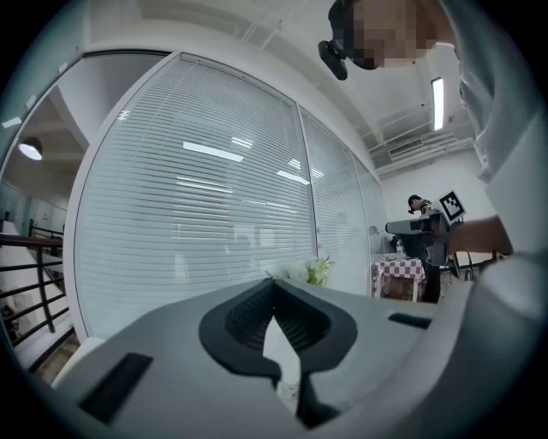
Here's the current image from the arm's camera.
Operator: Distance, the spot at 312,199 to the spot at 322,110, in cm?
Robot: 153.3
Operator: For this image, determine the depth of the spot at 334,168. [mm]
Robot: 1137
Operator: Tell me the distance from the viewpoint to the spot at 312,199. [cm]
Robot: 82.3
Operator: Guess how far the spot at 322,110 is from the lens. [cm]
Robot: 140.7
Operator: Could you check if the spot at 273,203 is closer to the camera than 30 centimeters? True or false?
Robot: false
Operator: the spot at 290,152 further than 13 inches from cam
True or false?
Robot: true
